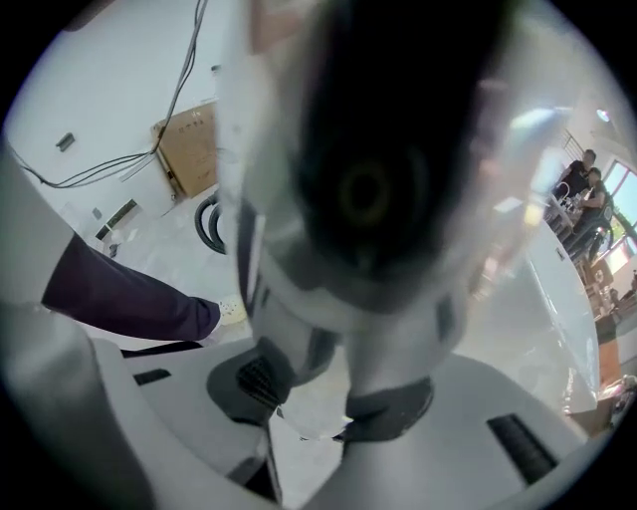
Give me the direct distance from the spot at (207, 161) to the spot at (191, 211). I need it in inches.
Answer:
16.3
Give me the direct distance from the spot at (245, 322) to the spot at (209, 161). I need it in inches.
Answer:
48.0
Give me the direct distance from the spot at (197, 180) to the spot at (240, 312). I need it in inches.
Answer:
44.7
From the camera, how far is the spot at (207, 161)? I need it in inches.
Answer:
35.5
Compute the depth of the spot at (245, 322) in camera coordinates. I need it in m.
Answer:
0.561
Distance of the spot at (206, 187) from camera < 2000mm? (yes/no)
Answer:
Yes.
